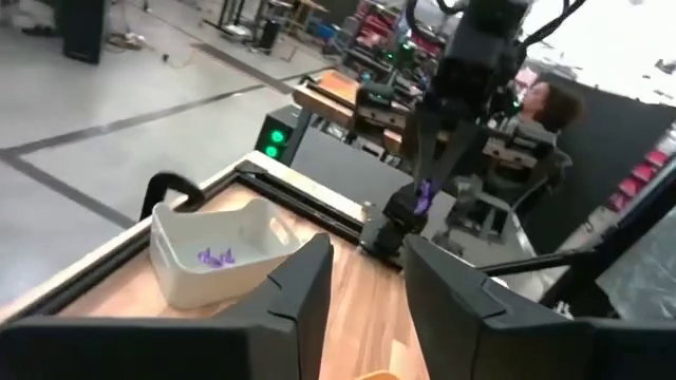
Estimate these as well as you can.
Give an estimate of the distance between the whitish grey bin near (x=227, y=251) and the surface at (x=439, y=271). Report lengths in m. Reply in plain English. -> roughly 0.53 meters
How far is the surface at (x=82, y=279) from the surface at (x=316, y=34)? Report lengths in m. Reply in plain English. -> ~5.69 meters
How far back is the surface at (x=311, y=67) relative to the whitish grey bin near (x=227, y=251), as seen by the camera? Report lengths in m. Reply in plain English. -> 5.09 meters more distance.
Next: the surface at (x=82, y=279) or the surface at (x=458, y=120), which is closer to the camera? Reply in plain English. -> The closer one is the surface at (x=458, y=120).
